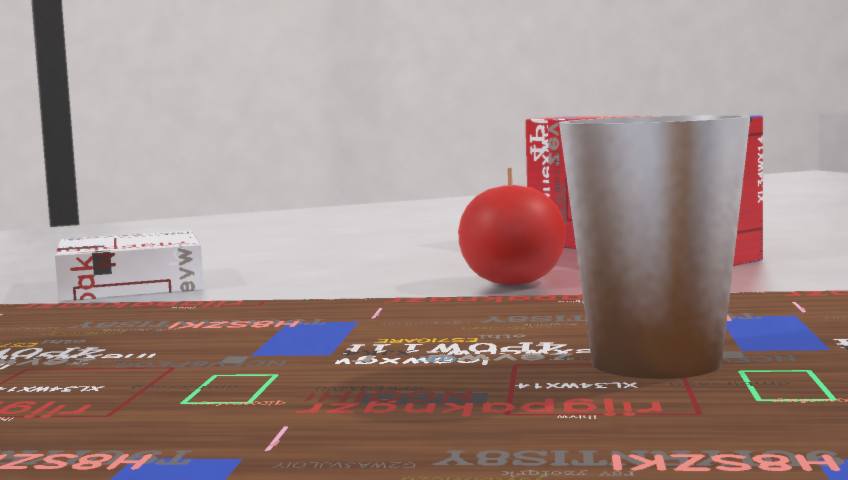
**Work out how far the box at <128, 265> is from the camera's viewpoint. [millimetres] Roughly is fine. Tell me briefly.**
654mm.

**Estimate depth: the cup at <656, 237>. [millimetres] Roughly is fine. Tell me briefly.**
It's about 415mm away.

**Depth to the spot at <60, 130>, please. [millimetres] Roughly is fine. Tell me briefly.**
It's roughly 1666mm from the lens.

